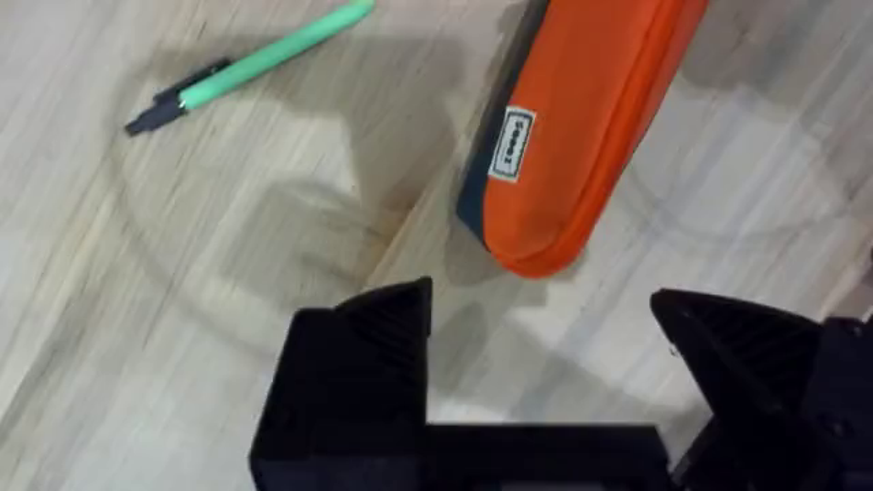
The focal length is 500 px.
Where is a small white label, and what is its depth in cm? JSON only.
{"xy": [514, 142], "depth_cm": 25.6}
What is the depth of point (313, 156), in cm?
28.4
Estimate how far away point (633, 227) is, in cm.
33.4
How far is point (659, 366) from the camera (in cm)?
36.5
